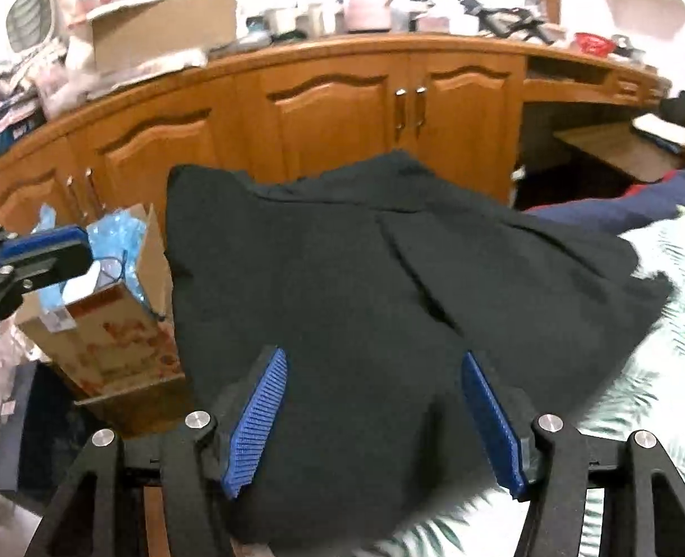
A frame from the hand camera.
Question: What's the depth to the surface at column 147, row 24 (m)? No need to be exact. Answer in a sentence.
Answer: The surface at column 147, row 24 has a depth from the camera of 0.44 m.

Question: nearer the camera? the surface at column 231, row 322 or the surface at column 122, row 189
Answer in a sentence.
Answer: Of the surface at column 231, row 322 and the surface at column 122, row 189, nearest the camera position is the surface at column 231, row 322.

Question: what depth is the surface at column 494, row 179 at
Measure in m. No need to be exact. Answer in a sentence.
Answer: The distance from the camera to the surface at column 494, row 179 is 0.96 m.

